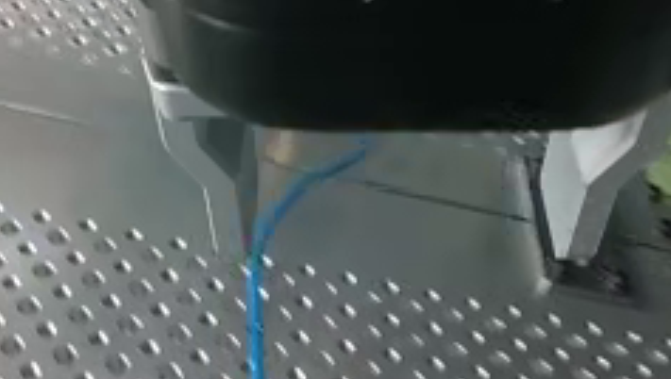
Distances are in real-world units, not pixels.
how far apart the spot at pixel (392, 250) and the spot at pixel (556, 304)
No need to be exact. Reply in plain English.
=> The distance separating the spot at pixel (392, 250) and the spot at pixel (556, 304) is roughly 84 mm.
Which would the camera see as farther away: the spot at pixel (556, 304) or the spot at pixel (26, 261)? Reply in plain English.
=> Given the spot at pixel (556, 304) and the spot at pixel (26, 261), the farther one from the lens is the spot at pixel (556, 304).
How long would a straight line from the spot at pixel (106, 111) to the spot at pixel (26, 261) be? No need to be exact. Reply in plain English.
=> A string stretched from the spot at pixel (106, 111) to the spot at pixel (26, 261) would measure 111 mm.
